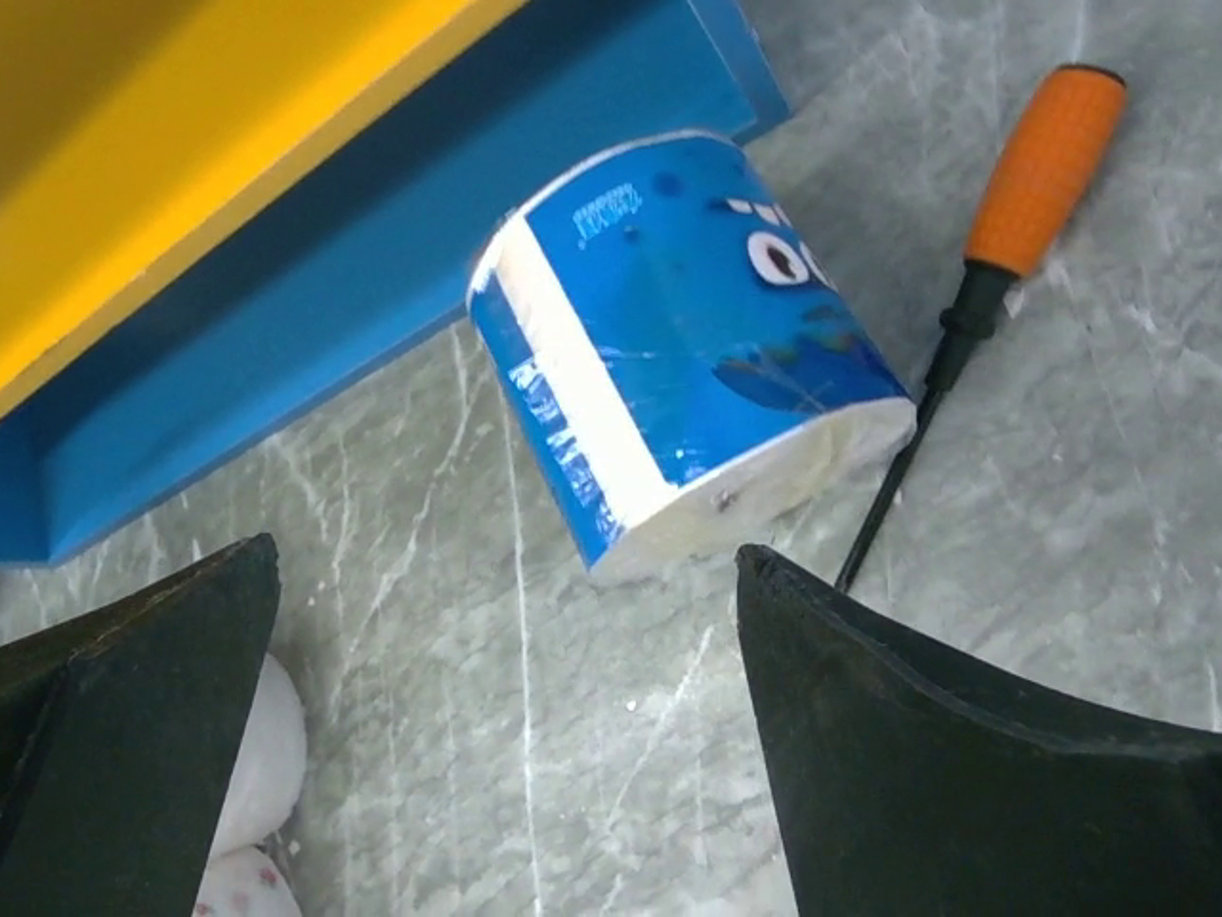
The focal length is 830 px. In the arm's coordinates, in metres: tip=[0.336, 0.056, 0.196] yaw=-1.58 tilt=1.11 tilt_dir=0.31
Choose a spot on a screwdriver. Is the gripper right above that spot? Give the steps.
Screwdriver: pixel (1054, 151)
Going straight down, the gripper lands at: (789, 569)
Gap right in the image ≈ 0.095 m
Gap up in the image ≈ 0.128 m
Image right, in the arm's axes = (cos(yaw), sin(yaw)) = (cos(-1.58), sin(-1.58)) = (-0.009, -1.000)
Image up, in the arm's axes = (-sin(yaw), cos(yaw)) = (1.000, -0.009)
Move = gap right · image right + gap up · image up = 0.095 · (-0.009, -1.000) + 0.128 · (1.000, -0.009) = (0.127, -0.096) m
Goal = tip + move = (0.336, 0.056) + (0.127, -0.096) = (0.463, -0.040) m
Distance to move = √(0.127² + (-0.096)²) = 0.159 m
Lined up (within 0.02 m)? 0.159 ≥ 0.02, so no
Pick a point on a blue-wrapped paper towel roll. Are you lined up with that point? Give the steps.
Blue-wrapped paper towel roll: pixel (705, 392)
Going straight down, the gripper lands at: (789, 569)
Gap right in the image ≈ 0.010 m, ignoring height (the point only appears left of the landing spot because of the viewpoint)
Gap up in the image ≈ 0.045 m
Image right, in the arm's axes = (cos(yaw), sin(yaw)) = (cos(-1.58), sin(-1.58)) = (-0.009, -1.000)
Image up, in the arm's axes = (-sin(yaw), cos(yaw)) = (1.000, -0.009)
Move = gap right · image right + gap up · image up = 0.010 · (-0.009, -1.000) + 0.045 · (1.000, -0.009) = (0.045, -0.010) m
Goal = tip + move = (0.336, 0.056) + (0.045, -0.010) = (0.381, 0.046) m
Distance to move = √(0.045² + (-0.010)²) = 0.046 m
Lined up (within 0.02 m)? 0.046 ≥ 0.02, so no
